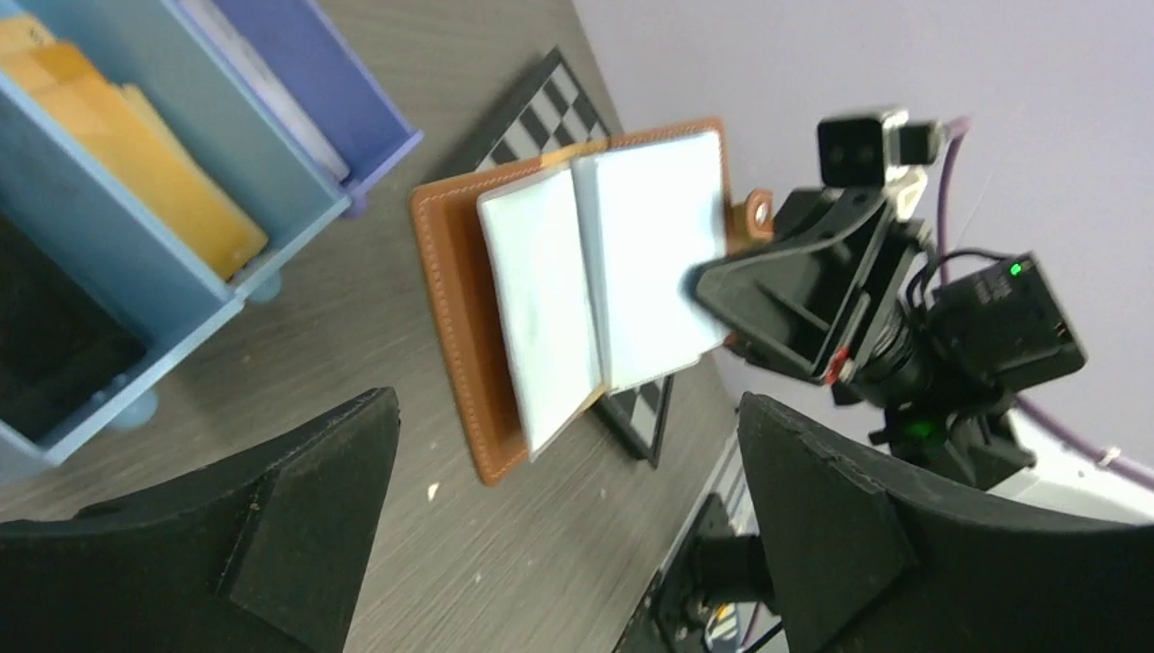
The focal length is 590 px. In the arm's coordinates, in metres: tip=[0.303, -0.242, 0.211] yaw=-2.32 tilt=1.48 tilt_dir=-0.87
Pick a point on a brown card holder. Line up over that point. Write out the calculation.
Brown card holder: pixel (442, 203)
Where the gripper would land: (211, 516)
Offset right in the picture: about -0.028 m, after correcting for the viewing angle (in raw pixels, the point is right of the landing spot)
Offset up in the picture: about 0.061 m
Picture right, in the arm's axes = (cos(yaw), sin(yaw)) = (cos(-2.32), sin(-2.32)) = (-0.681, -0.732)
Picture up, in the arm's axes = (-sin(yaw), cos(yaw)) = (0.732, -0.681)
Move = offset right * picture right + offset up * picture up = -0.028 * (-0.681, -0.732) + 0.061 * (0.732, -0.681) = (0.064, -0.021) m
New position = tip + move = (0.303, -0.242) + (0.064, -0.021) = (0.367, -0.263) m
Length of the move = sqrt(0.064^2 + (-0.021)^2) = 0.067 m
Lined up before the move (within 0.02 m)? 0.067 >= 0.02, so no
